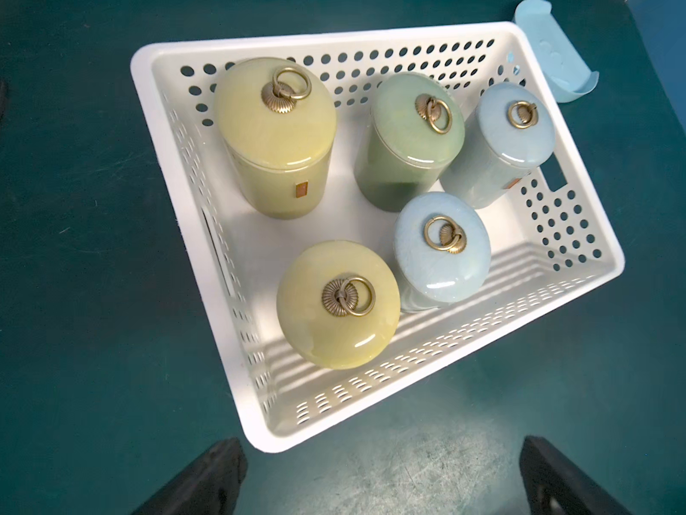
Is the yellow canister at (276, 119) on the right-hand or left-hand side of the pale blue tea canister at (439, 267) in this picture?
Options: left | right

left

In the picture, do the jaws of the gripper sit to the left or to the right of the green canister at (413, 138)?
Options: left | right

left

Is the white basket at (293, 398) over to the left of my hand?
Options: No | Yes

Yes

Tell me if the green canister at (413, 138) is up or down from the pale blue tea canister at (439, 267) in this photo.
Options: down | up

up

